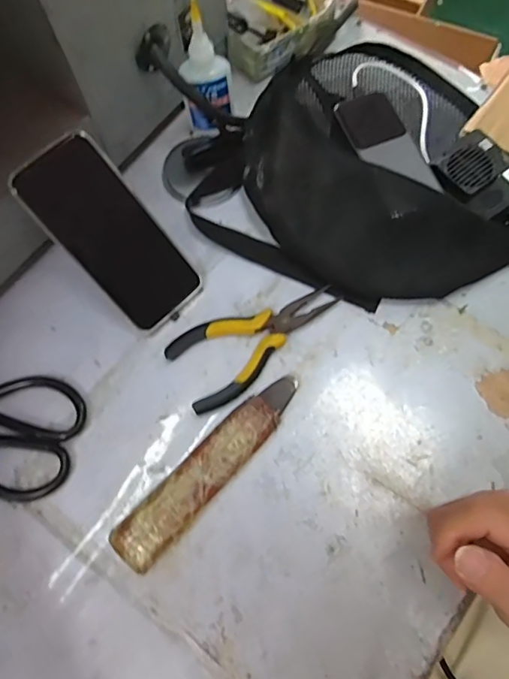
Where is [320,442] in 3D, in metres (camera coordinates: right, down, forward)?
(0.055, 0.086, 0.415)

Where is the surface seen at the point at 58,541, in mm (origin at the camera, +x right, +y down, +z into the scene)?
(-155, 160, 397)

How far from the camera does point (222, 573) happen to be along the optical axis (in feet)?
1.270

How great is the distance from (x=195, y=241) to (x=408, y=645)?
1.225ft

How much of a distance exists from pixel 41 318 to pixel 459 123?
1.479ft

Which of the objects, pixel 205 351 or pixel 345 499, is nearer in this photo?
pixel 345 499

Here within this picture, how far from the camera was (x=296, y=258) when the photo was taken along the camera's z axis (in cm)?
45.2

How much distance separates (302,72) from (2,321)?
364 millimetres

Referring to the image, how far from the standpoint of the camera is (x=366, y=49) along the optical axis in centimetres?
50.0

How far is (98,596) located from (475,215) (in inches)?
17.16

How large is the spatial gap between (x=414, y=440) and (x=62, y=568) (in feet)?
0.975

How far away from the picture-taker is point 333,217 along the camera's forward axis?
437 mm

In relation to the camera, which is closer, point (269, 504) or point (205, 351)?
point (269, 504)

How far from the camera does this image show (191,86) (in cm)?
45.4

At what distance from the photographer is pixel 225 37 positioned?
0.497m

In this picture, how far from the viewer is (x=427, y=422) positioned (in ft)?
1.361

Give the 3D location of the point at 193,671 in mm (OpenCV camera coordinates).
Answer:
(-45, 242, 365)

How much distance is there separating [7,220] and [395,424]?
0.371m

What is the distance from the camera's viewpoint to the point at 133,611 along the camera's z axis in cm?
37.9

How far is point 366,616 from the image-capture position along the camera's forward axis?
1.223 ft
